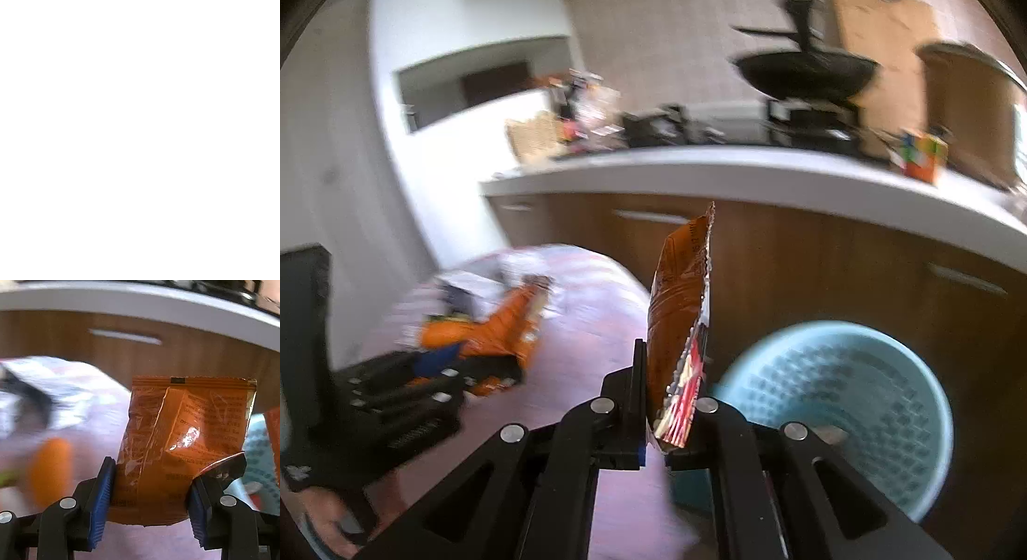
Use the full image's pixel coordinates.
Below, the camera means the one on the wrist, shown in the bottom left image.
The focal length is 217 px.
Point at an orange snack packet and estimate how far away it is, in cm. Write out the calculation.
Pixel: (177, 443)
Edges: (123, 440), (223, 458)
Span in pixels = √((223 − 123)² + (458 − 440)²) = 102 px
Actual span ≈ 5.4 cm
Depth = focal length × actual span / span in pixels = 217 × 5.4 / 102 = 11.5 cm
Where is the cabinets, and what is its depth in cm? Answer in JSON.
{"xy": [183, 351], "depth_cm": 41.8}
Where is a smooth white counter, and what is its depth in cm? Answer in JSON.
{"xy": [113, 294], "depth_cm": 35.6}
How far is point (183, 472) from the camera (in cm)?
9.7
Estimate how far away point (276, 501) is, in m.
0.443
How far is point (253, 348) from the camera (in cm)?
38.1
